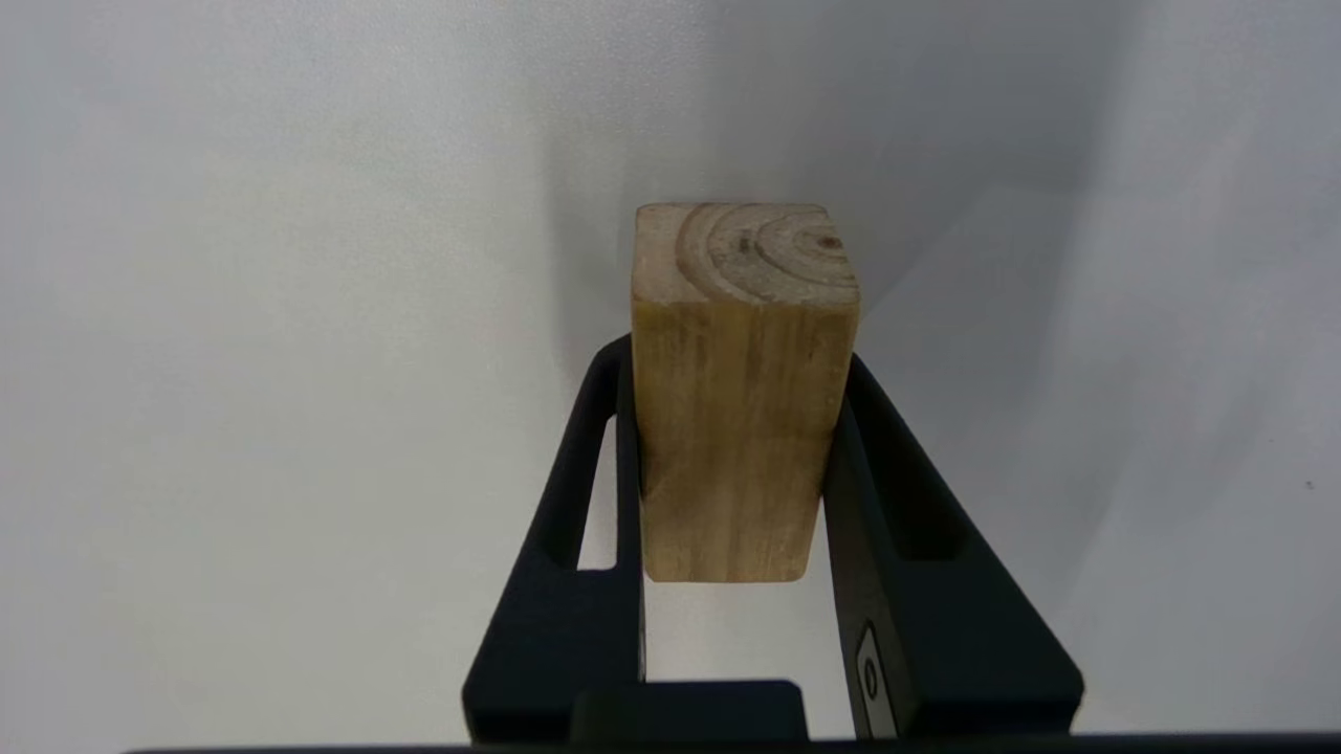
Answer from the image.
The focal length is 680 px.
the wooden block overall length: 6.4 centimetres.
gripper opening for the wooden block: 2.9 centimetres.
the wooden block camera range: 9.3 centimetres.
